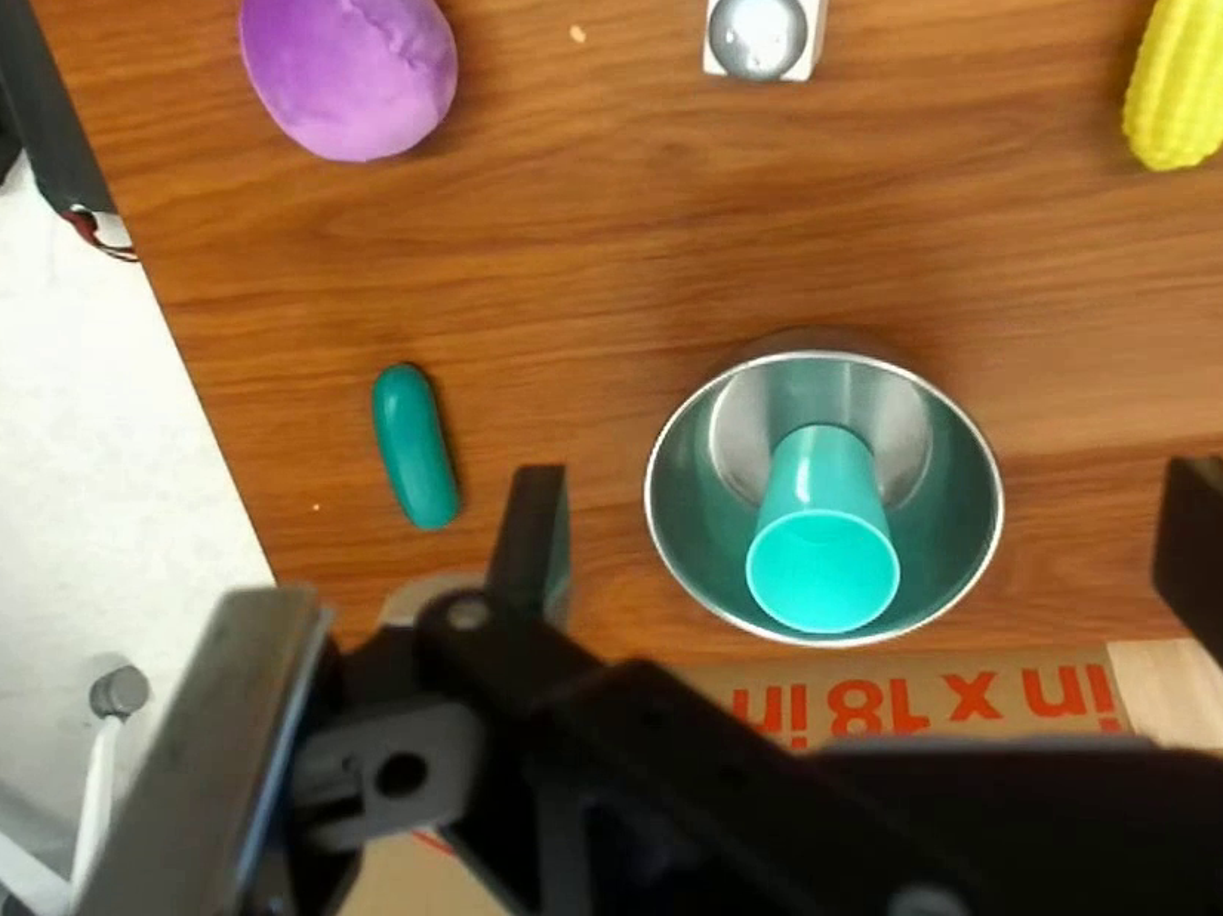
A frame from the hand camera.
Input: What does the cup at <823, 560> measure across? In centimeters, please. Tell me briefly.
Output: A grasp on the cup at <823, 560> requires a jaw opening of about 4.6 cm.
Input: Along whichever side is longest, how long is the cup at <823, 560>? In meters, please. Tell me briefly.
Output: The object referred to as the cup at <823, 560> is roughly 0.076 m long.
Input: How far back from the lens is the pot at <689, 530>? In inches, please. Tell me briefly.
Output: In this image, the depth of the pot at <689, 530> is roughly 15.7 in.
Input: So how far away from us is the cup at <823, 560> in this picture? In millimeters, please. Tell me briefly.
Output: The distance from the camera to the cup at <823, 560> is 356 mm.
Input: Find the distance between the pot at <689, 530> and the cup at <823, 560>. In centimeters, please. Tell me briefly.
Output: The cup at <823, 560> lies at a distance from the pot at <689, 530> of about 6.2 cm.
